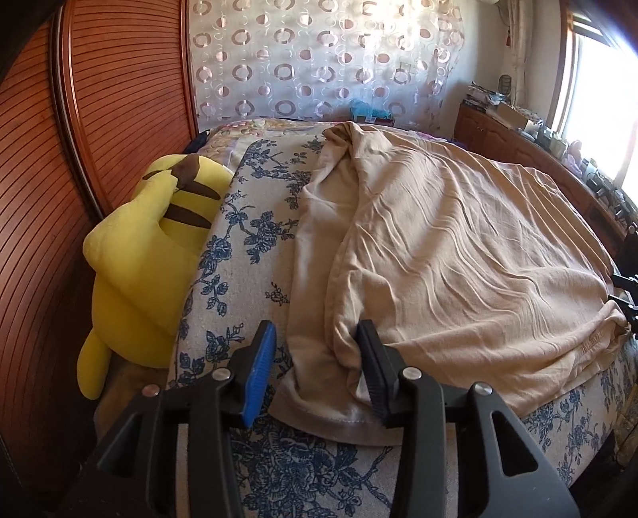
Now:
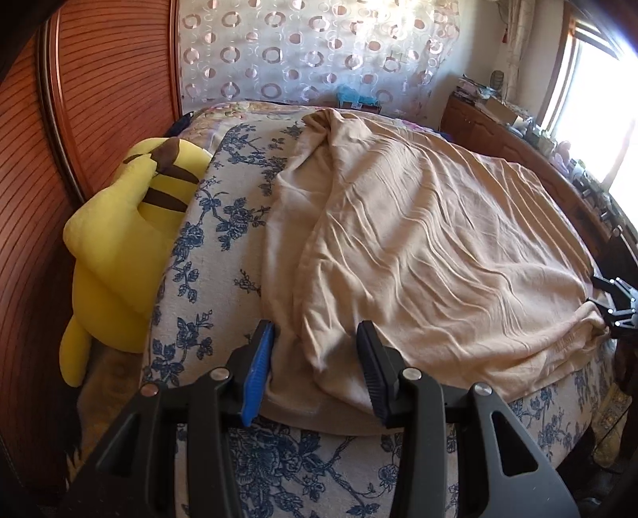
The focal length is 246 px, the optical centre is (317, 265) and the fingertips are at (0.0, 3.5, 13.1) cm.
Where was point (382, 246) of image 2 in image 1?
[412, 255]
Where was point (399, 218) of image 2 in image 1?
[426, 227]
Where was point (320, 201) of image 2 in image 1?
[347, 212]
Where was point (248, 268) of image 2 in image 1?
[279, 280]
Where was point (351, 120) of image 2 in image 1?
[371, 133]
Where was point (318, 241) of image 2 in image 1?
[348, 252]
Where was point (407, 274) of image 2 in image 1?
[440, 282]
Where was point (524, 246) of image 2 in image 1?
[547, 249]
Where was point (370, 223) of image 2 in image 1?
[399, 232]
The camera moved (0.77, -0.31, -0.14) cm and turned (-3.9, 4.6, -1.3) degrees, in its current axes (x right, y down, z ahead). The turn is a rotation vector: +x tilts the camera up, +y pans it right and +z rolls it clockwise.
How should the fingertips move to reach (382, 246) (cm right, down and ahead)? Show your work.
Same point in image 1: (412, 255)
Lens distortion: too large to triangulate
Depth by eye ~ 15.0 cm
Right of the camera = (x - centre x) * depth / focal length = (382 - 317) * 15.0 / 246 = 4.0 cm
Down from the camera = (y - centre y) * depth / focal length = (246 - 265) * 15.0 / 246 = -1.2 cm
Offset = (right, down, depth) - fingertips = (4.0, -1.2, 15.0) - (0.0, 3.5, 13.1) = (4.0, -4.7, 1.9) cm
Between the fingers? no
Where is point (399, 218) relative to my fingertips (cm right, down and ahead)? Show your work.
Same point in image 1: (426, 227)
Lens distortion: small
With the camera's turn undone = (426, 227) rotated by (3.9, -4.6, 1.3) degrees = (405, 213)
Parallax in x = 405 - 399 = 6 px, too small to triangulate
Depth by eye ~ 17.3 cm
Right of the camera ~ 6.1 cm
Down from the camera ~ -3.5 cm
Offset = (right, down, depth) - fingertips = (6.1, -3.5, 17.3) - (0.0, 3.5, 13.1) = (6.1, -7.0, 4.2) cm
Between the fingers? no
